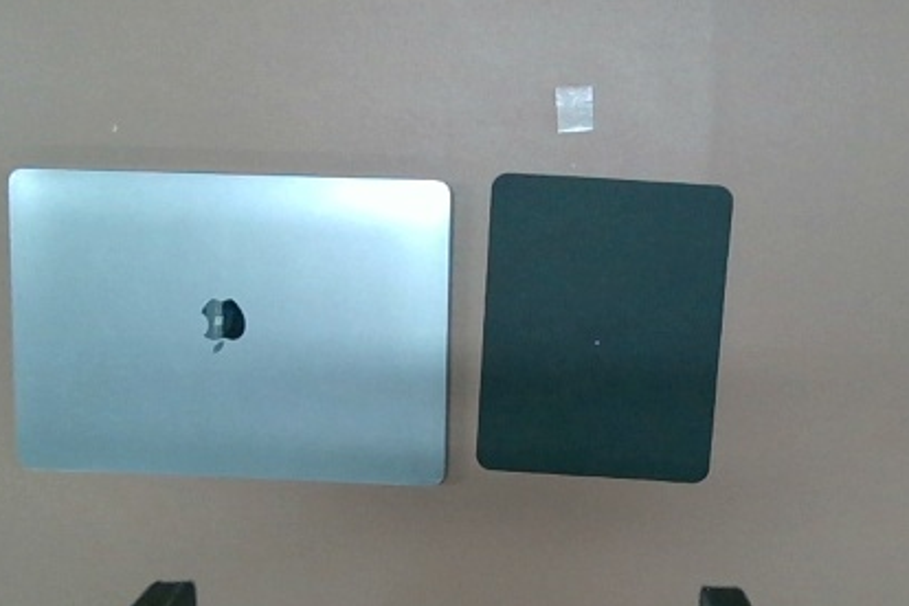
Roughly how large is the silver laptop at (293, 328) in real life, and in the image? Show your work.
Real span ~ 29.8 cm
Opposite edges: (14, 320), (446, 333)
Span in the image = sqrt((446 - 14)**2 + (333 - 320)**2) = 432 px
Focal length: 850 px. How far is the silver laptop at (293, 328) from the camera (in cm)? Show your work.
Depth = focal length * real span / span in the image = 850 * 29.8 / 432 = 58.6 cm
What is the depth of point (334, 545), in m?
0.601
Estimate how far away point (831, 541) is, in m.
0.591
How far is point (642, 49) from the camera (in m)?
0.561
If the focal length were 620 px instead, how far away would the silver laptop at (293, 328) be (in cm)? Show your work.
Depth = focal length * real span / span in the image = 620 * 29.8 / 432 = 42.8 cm
